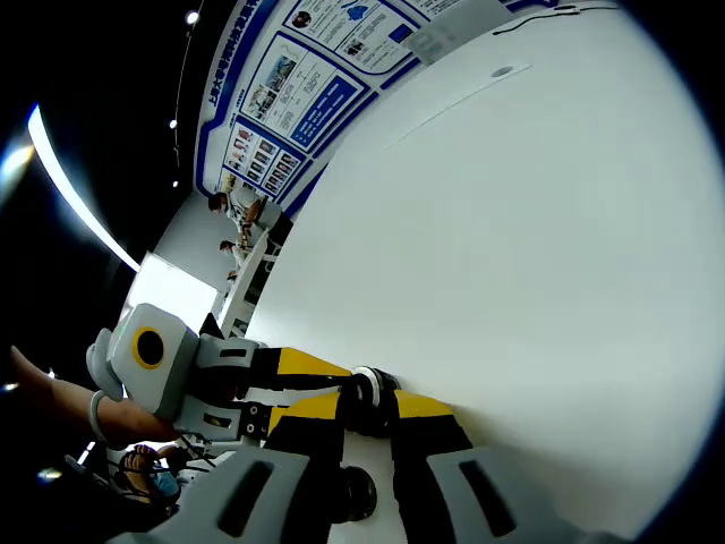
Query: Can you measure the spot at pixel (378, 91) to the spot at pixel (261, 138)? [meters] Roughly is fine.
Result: 1.58
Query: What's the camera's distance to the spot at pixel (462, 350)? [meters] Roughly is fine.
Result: 0.11
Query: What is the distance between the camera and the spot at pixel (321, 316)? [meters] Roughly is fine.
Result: 0.26
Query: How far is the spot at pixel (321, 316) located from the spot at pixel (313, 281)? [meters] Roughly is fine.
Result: 0.09
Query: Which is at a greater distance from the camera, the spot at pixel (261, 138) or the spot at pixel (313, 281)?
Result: spot at pixel (261, 138)
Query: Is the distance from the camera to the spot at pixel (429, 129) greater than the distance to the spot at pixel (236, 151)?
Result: No
